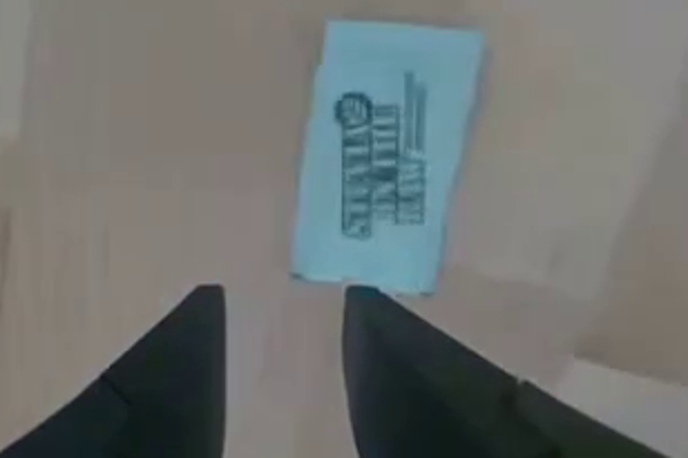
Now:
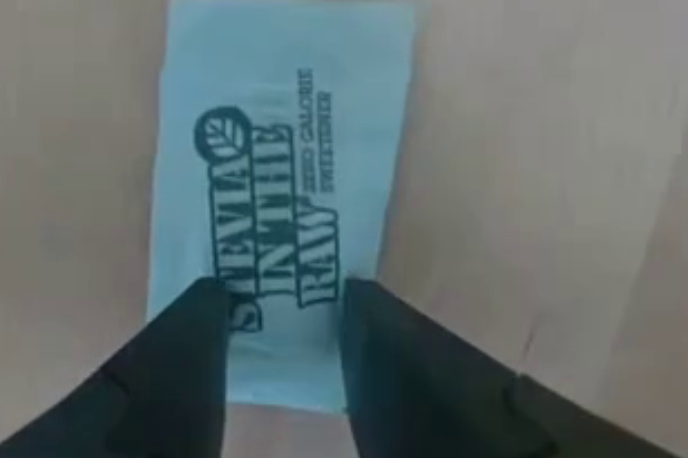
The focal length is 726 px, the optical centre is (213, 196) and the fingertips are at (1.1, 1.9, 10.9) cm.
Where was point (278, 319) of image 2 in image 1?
[381, 230]
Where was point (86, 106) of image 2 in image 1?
[267, 92]
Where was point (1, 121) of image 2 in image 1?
[212, 101]
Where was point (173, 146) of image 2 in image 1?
[319, 117]
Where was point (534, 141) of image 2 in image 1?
[555, 124]
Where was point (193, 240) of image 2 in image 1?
[329, 178]
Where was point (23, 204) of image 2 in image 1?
[222, 152]
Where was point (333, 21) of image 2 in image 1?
[428, 41]
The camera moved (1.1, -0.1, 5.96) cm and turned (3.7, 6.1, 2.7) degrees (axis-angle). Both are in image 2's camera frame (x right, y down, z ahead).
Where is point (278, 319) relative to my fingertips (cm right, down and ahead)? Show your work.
Same point in image 1: (381, 230)
Lens distortion: small
With the camera's turn undone = (381, 230) rotated by (-3.7, -6.1, -2.7) degrees = (304, 270)
Disparity in y = 270 − 319 = -49 px
Pixels from centre = 270 − 196 = 74 px
Depth = (focal length × move down − pixels from centre × move ahead) / disparity = (726 × (-0.1) − 74 × 5.96) / (-49) = (-72.6 − 441.04) / (-49) = -513.64 / (-49) = 10.5 cm
Right of the camera = (x − centre x) × depth / focal length = (278 − 213) × 10.5 / 726 = 0.9 cm
Down from the camera = (y − centre y) × depth / focal length = (319 − 196) × 10.5 / 726 = 1.8 cm
Offset = (right, down, depth) − fingertips = (0.9, 1.8, 10.5) − (1.1, 1.9, 10.9) = (-0.2, -0.1, -0.4) cm
Would the fingertips close on that exact spot? yes
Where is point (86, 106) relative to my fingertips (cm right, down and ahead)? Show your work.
Same point in image 1: (267, 92)
Lens distortion: small
With the camera's turn undone = (267, 92) rotated by (-3.7, -6.1, -2.7) degrees = (186, 139)
Disparity in x = 186 − 86 = 100 px
Pixels from centre = 186 − 213 = -27 px
Depth = (focal length × move right − pixels from centre × move ahead) / disparity = (726 × 1.1 − (-27) × 5.96) / 100 = (798.6 − (-160.92)) / 100 = 959.52 / 100 = 9.6 cm
Right of the camera = (x − centre x) × depth / focal length = (86 − 213) × 9.6 / 726 = -1.7 cm
Down from the camera = (y − centre y) × depth / focal length = (106 − 196) × 9.6 / 726 = -1.2 cm
Offset = (right, down, depth) − fingertips = (-1.7, -1.2, 9.6) − (1.1, 1.9, 10.9) = (-2.8, -3.1, -1.3) cm
Would the fingertips close on that exact spot? no
